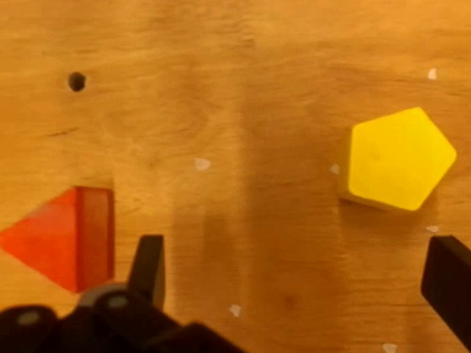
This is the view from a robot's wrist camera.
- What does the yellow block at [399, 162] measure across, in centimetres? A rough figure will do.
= 4
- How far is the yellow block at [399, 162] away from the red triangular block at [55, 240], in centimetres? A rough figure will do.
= 14
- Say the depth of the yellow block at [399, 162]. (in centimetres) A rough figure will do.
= 18
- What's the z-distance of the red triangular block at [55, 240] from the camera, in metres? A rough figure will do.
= 0.20
